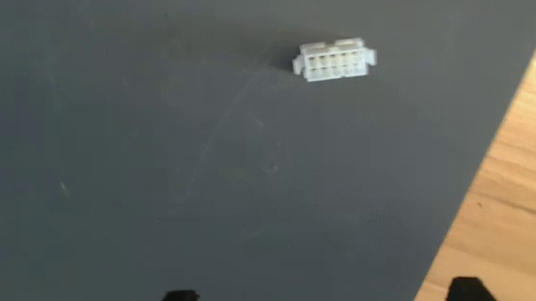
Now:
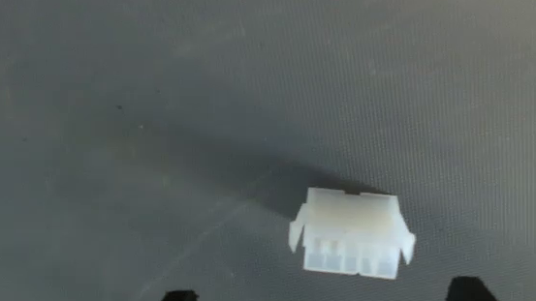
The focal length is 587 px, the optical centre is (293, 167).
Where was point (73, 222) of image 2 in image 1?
[145, 109]
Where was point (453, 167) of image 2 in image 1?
[390, 8]
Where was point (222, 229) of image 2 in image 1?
[248, 91]
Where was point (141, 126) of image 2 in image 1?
[181, 26]
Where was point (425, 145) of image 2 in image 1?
out of view
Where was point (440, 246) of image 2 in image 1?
[395, 67]
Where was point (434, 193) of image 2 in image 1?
[383, 29]
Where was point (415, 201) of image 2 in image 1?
[372, 38]
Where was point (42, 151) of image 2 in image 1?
[117, 59]
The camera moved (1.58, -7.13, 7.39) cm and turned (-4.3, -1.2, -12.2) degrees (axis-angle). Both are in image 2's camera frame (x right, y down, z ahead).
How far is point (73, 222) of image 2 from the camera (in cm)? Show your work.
In image 1: (145, 109)
Lens distortion: small
Without the rotation = (145, 109) rotated by (4.3, 1.2, 12.2) degrees = (177, 36)
Parallax in y = 36 - 222 = -186 px
Pixels from centre = 36 - 167 = -131 px
Depth = (focal length · move down - pixels from centre · move ahead) / parallax = (587 · (-7.13) - (-131) · 7.39) / (-186) = (-4185.31 - (-968.09)) / (-186) = -3217.22 / (-186) = 17.3 cm
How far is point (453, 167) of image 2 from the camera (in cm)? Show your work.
In image 1: (390, 8)
Lens distortion: small
Without the rotation = (390, 8) rotated by (4.3, 1.2, 12.2) degrees = (442, -14)
Parallax in y = -14 - 167 = -181 px
Pixels from centre = -14 - 167 = -181 px
Depth = (focal length · move down - pixels from centre · move ahead) / parallax = (587 · (-7.13) - (-181) · 7.39) / (-181) = (-4185.31 - (-1337.59)) / (-181) = -2847.72 / (-181) = 15.7 cm
